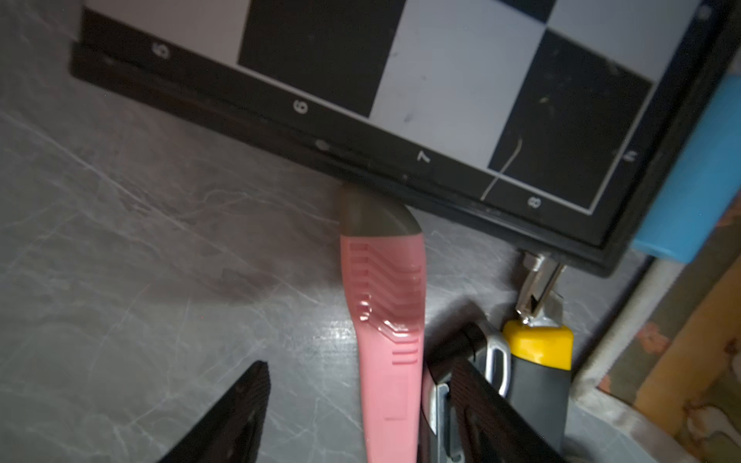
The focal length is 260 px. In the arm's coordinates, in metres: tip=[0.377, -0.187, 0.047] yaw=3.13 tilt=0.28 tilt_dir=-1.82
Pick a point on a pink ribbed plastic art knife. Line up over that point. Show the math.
Pink ribbed plastic art knife: pixel (382, 242)
Where the gripper would land: (361, 344)
Gap right in the picture ≈ 0.008 m
Gap up in the picture ≈ 0.043 m
Picture right, in the arm's axes = (cos(yaw), sin(yaw)) = (cos(3.13), sin(3.13)) = (-1.000, 0.012)
Picture up, in the arm's axes = (-sin(yaw), cos(yaw)) = (-0.012, -1.000)
Move = gap right · picture right + gap up · picture up = 0.008 · (-1.000, 0.012) + 0.043 · (-0.012, -1.000) = (-0.009, -0.043) m
New position = tip + move = (0.377, -0.187) + (-0.009, -0.043) = (0.368, -0.230) m
Distance to move = √((-0.009)² + (-0.043)²) = 0.044 m
Lined up before moving (within 0.02 m)? 0.044 ≥ 0.02, so no
